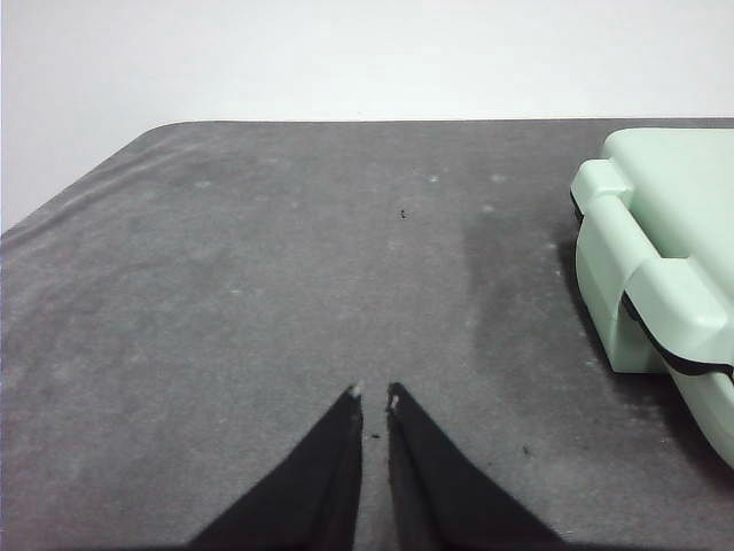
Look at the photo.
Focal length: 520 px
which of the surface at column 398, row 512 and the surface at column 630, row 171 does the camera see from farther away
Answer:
The surface at column 630, row 171.
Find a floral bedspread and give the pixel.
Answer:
I can't find the floral bedspread in this picture.
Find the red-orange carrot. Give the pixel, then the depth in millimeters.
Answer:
I don't see the red-orange carrot anywhere in the frame.
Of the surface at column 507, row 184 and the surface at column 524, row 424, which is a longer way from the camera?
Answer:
The surface at column 507, row 184.
